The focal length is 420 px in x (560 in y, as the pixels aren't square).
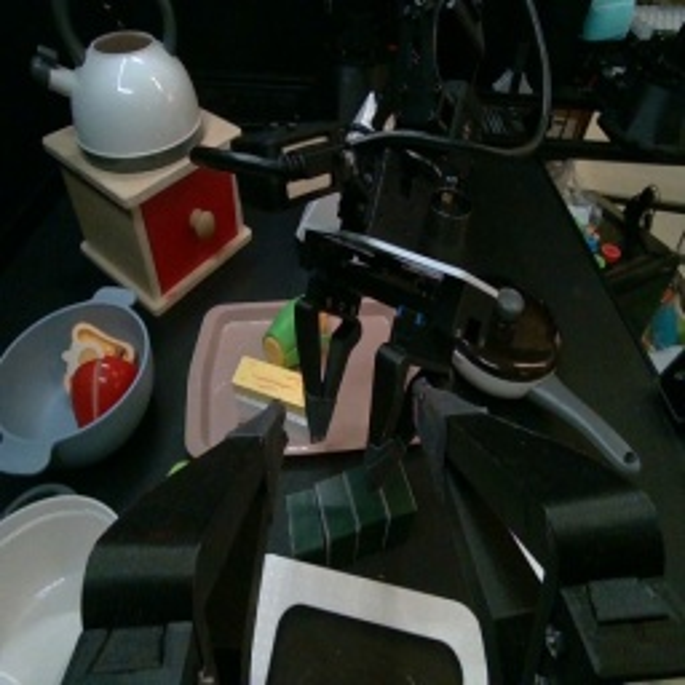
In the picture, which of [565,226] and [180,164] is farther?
[565,226]

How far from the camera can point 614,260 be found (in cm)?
70.4

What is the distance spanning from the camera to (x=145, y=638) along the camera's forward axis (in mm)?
69

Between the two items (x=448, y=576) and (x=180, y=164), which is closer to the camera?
(x=448, y=576)

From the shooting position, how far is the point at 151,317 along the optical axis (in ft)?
1.49

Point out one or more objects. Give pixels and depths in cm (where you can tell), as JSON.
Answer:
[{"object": "red wooden box", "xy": [167, 220], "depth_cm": 43.1}, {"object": "blue bowl", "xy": [65, 402]}, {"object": "corn", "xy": [282, 335], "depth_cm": 38.6}, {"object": "white kettle", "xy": [135, 97], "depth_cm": 37.3}, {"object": "pink tray", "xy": [212, 402], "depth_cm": 39.3}]

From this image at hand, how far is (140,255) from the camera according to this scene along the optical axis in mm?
424

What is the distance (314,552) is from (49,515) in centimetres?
16.4

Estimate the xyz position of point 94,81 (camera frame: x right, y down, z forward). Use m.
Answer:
(-0.219, -0.175, 0.365)

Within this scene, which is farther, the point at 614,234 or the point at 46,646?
the point at 614,234

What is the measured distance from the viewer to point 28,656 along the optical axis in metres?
0.25

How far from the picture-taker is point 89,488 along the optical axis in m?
0.34

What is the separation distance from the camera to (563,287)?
510mm

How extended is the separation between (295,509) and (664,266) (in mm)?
722

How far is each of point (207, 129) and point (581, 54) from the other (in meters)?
0.67

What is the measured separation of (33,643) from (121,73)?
1.103 ft

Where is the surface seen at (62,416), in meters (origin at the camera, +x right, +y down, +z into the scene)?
(-0.242, 0.045, 0.359)

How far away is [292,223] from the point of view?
0.56m
